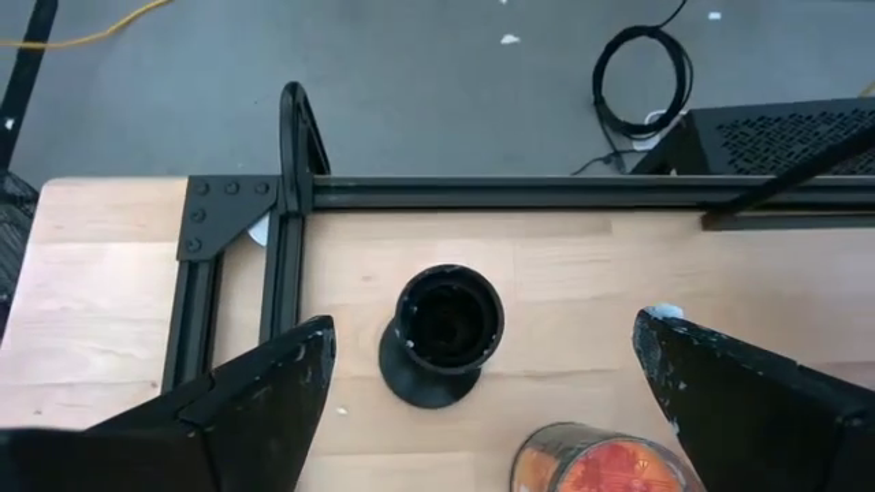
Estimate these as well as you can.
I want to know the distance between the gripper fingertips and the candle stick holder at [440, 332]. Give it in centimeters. 5.0 cm
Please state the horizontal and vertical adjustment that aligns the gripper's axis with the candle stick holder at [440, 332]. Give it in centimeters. 1.0 cm to the left, 2.6 cm down
